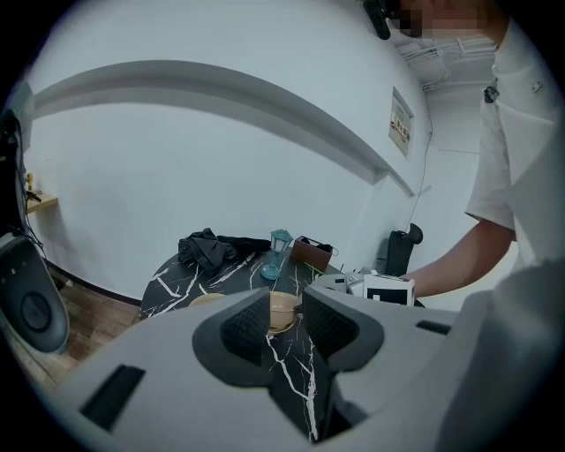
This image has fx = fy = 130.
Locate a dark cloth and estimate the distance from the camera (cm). (211, 247), 41.1 cm
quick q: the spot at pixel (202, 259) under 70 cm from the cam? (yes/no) yes
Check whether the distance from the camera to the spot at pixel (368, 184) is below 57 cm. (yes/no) no
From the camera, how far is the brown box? 64.8 cm
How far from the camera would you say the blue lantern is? 44.9 cm
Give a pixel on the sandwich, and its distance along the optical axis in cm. This image doesn't seem to have a sandwich in it.
